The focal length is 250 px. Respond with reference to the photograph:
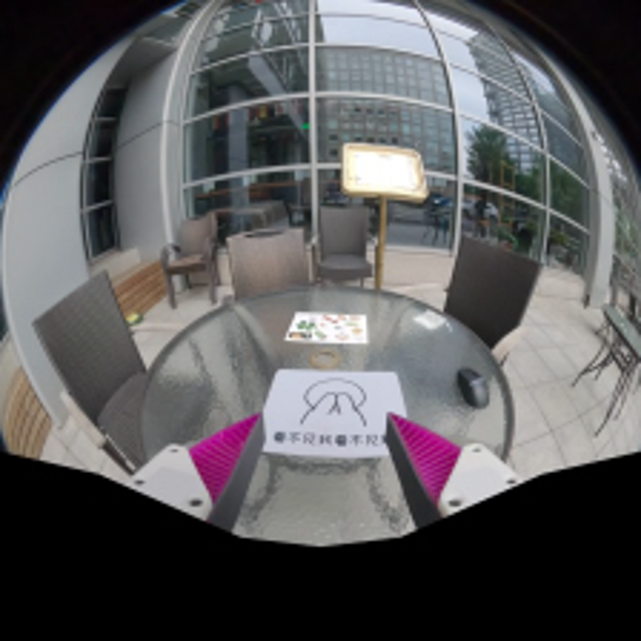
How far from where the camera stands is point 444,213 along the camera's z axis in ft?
9.140

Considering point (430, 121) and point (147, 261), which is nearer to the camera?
point (430, 121)

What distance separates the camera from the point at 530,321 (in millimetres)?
2166

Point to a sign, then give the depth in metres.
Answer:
(382, 173), 1.081 metres

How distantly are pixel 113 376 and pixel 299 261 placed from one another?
4.182 ft

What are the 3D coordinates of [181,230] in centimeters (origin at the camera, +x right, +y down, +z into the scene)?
(-178.5, -114.5, 270.2)

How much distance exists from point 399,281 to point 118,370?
3.053m

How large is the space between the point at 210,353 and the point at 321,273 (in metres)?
1.823

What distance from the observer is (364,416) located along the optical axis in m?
0.430

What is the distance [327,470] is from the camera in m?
0.342

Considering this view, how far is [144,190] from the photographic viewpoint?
7.693 ft

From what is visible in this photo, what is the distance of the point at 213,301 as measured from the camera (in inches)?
105.20

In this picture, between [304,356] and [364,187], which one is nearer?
[304,356]

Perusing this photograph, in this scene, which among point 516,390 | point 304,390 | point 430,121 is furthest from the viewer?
point 430,121

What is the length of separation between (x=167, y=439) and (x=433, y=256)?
3.250 metres

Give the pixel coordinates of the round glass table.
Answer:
(216,359)

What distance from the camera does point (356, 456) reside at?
359 mm

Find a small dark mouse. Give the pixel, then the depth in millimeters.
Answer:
[473, 384], 429 millimeters

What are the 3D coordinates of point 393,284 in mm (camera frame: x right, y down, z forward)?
(932, -450, 3115)

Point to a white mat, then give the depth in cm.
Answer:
(324,404), 45.9 cm

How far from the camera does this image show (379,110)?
212.0 centimetres
